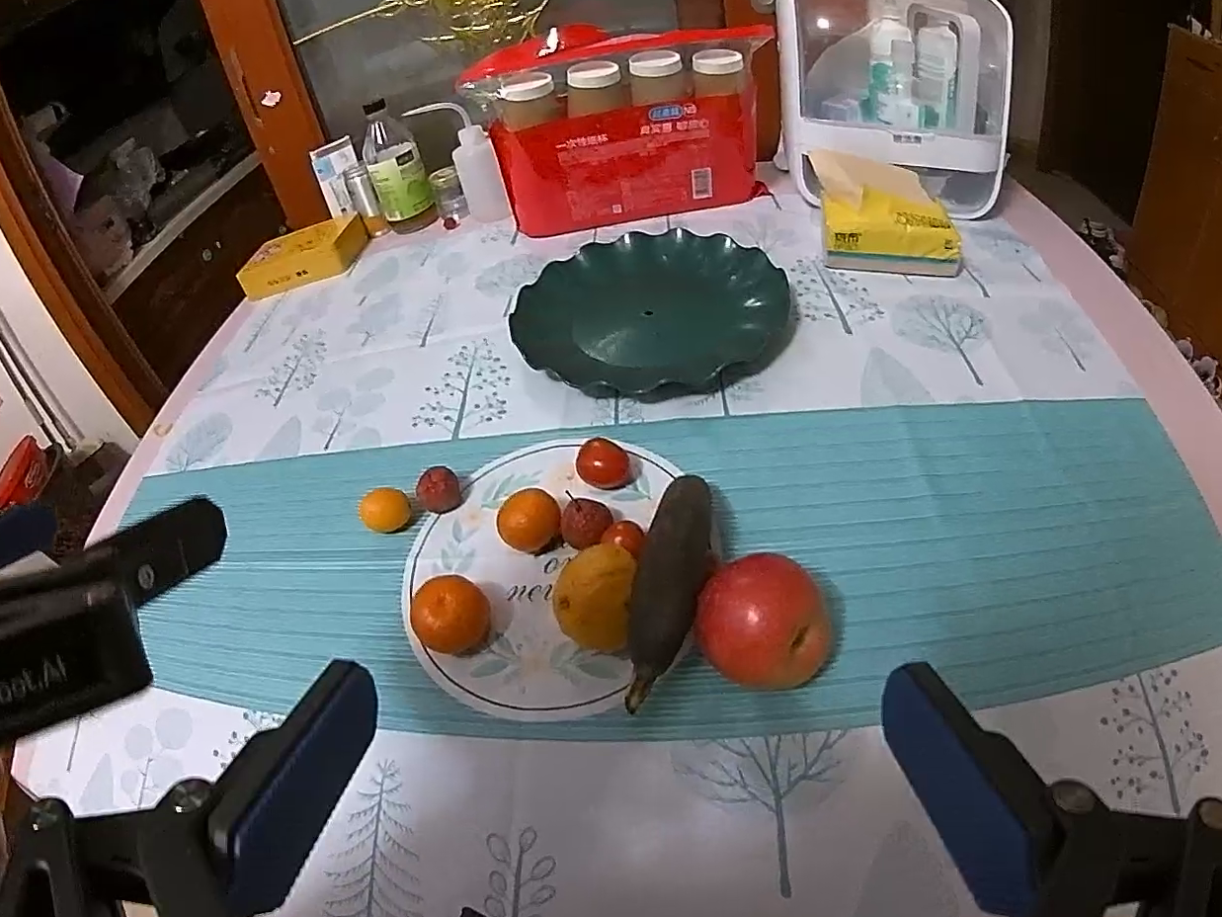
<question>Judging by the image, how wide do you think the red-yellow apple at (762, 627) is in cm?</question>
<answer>6.6 centimetres</answer>
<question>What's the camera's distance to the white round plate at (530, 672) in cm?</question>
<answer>32.9 centimetres</answer>
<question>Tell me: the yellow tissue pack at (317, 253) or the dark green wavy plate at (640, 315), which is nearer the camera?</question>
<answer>the dark green wavy plate</answer>
